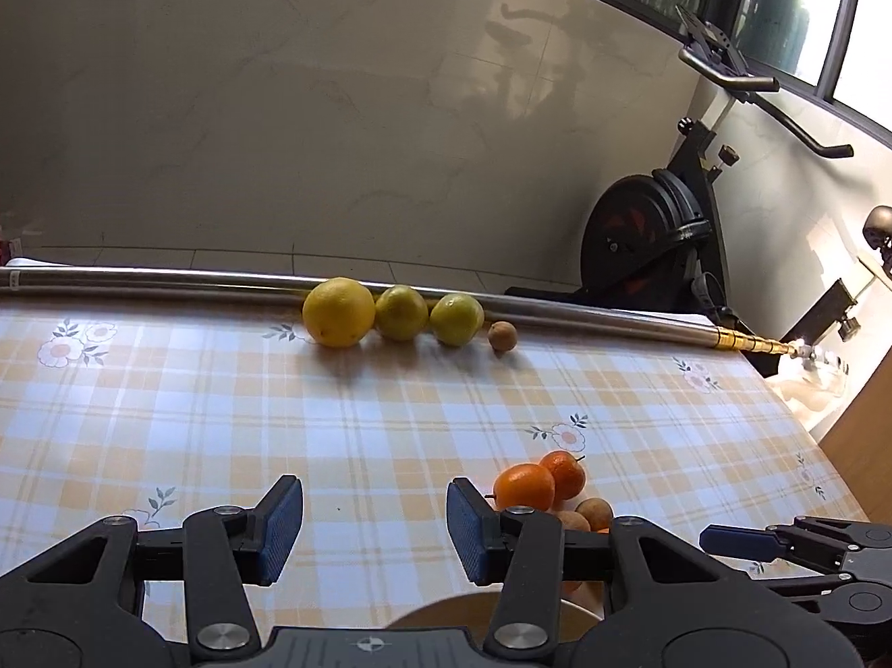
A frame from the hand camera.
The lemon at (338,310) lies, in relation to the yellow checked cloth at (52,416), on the right side of it in the image.
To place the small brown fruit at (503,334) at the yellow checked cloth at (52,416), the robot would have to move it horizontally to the left in the image.
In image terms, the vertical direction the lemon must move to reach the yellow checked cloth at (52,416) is down.
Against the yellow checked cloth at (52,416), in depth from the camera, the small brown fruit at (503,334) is farther.
